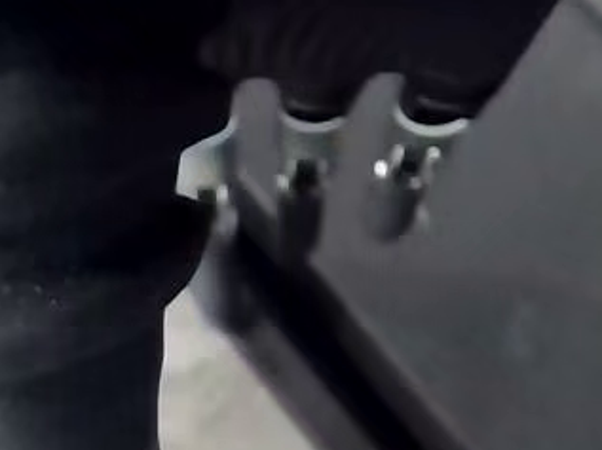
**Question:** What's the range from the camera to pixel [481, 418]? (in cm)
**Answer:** Approximately 19.1 cm

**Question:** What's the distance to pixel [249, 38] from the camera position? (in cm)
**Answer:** Approximately 7.3 cm

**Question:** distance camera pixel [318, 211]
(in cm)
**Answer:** Approximately 18.2 cm

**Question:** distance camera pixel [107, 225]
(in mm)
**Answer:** Approximately 57 mm

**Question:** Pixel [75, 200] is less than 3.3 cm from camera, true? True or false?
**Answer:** False

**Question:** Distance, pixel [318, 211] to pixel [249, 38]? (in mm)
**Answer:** Approximately 111 mm

